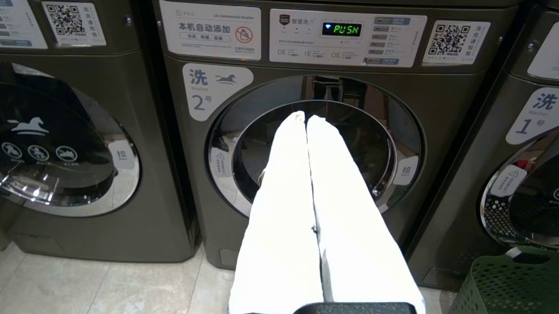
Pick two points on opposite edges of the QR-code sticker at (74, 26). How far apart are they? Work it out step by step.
Physical span ≈ 8.6 cm
Edges: (74, 2), (74, 45)
Apparent span = 45 - 2 = 43 px
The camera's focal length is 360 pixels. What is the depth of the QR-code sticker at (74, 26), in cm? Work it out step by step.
Distance = focal length × physical span / apparent span = 360 × 8.6 / 43 = 72.0 cm
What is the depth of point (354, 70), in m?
0.706
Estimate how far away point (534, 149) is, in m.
0.791
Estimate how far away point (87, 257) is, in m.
1.313
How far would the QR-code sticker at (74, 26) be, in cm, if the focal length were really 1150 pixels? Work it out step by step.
Distance = focal length × physical span / apparent span = 1150 × 8.6 / 43 = 230.0 cm
